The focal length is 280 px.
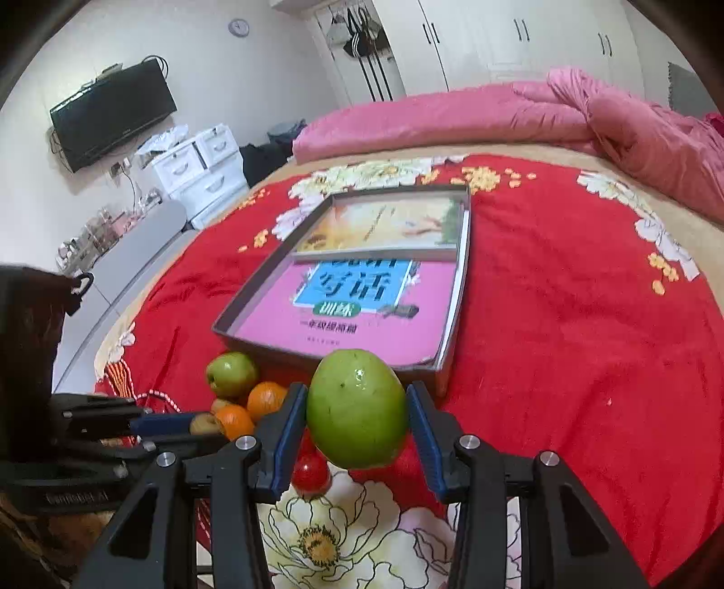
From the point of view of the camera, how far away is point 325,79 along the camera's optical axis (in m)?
2.349

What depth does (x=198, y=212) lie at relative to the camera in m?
1.241

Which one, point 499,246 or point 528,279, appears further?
point 499,246

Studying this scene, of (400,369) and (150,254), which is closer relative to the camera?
(400,369)

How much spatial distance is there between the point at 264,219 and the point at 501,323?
1.486 ft

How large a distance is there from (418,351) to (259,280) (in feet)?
0.678

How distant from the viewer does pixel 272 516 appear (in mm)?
152

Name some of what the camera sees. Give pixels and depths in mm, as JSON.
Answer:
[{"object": "pale printed book", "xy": [389, 224], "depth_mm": 343}, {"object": "large glossy green apple", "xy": [357, 409], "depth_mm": 95}, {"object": "grey shallow cardboard box", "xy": [446, 358], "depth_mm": 164}, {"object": "pink-covered book", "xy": [343, 313], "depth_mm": 262}]

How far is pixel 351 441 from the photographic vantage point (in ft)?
0.307

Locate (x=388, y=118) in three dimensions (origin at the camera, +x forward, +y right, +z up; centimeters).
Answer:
(65.6, 8.5, 57.8)

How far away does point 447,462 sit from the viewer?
0.222 ft

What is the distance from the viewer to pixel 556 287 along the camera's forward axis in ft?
0.680

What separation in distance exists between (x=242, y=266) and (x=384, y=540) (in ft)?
1.283

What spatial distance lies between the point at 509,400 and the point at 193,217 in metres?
1.555

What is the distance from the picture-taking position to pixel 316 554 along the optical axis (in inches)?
5.05

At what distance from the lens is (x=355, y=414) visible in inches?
3.72

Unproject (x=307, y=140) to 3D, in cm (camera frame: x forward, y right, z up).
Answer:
(77.0, -16.9, 58.2)

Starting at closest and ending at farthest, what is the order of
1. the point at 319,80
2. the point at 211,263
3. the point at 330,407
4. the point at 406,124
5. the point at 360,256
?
the point at 330,407
the point at 360,256
the point at 211,263
the point at 406,124
the point at 319,80
